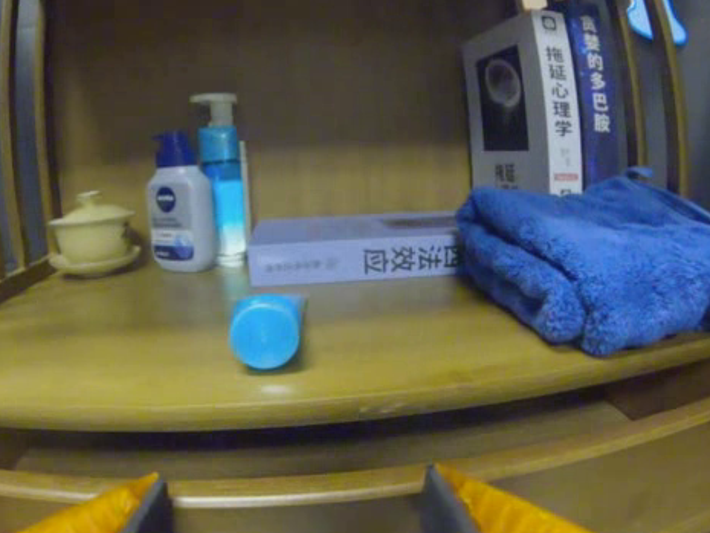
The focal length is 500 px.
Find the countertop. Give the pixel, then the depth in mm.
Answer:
[103,359], 233 mm

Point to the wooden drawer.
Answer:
(683, 451)

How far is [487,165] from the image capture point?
49.9 cm

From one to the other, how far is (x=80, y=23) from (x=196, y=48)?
0.483 feet

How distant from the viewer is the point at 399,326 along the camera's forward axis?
27.6cm

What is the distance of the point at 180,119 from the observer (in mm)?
490

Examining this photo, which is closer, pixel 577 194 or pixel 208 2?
pixel 577 194

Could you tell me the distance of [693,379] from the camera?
0.286 m

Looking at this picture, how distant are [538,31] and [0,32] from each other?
485 millimetres

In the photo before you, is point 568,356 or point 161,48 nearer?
point 568,356

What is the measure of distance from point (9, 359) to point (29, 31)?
424 mm

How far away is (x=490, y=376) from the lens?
0.692 ft

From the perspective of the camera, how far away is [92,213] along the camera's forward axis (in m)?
0.413

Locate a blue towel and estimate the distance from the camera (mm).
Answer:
(616, 260), 218 mm

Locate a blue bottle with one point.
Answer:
[267, 330]

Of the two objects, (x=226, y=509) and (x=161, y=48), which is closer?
(x=226, y=509)

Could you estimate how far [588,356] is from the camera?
22.4cm

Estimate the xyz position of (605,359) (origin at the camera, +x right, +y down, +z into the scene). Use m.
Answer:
(0.123, 0.049, 0.218)

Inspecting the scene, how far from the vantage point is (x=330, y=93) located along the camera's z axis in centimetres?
51.0

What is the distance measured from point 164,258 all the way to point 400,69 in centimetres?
34.3

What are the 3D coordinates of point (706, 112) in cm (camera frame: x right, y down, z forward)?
(27.4, -13.9, 29.6)
